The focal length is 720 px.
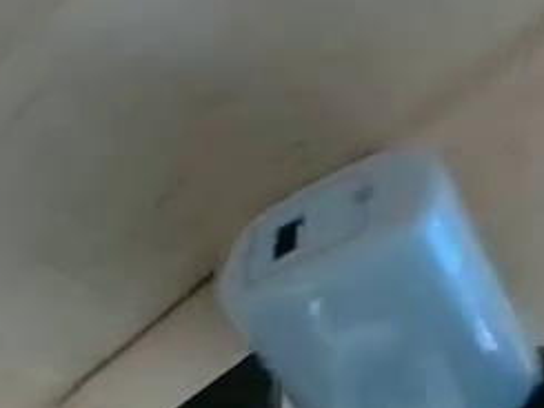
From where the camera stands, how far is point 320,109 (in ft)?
0.341

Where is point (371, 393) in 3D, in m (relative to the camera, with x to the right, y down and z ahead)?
(0.013, 0.024, 0.089)

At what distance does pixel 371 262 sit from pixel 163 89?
0.040 metres

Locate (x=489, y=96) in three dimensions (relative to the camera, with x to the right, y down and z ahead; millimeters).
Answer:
(31, -15, 102)

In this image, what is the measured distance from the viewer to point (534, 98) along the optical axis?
0.335 ft

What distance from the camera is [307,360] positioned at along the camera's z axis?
0.293ft

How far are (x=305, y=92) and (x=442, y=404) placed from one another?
0.047m

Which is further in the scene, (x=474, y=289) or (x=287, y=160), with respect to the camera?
(x=287, y=160)

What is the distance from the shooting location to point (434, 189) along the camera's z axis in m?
0.085

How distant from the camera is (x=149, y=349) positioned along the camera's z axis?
0.390 ft

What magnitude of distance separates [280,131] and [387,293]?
3.2cm

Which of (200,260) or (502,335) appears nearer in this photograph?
(502,335)

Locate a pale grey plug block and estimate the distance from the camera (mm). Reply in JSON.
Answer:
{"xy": [389, 351], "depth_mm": 87}

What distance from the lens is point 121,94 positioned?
0.104m

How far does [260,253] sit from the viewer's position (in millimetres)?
94

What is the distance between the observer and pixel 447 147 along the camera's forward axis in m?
0.105

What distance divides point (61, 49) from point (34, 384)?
55mm
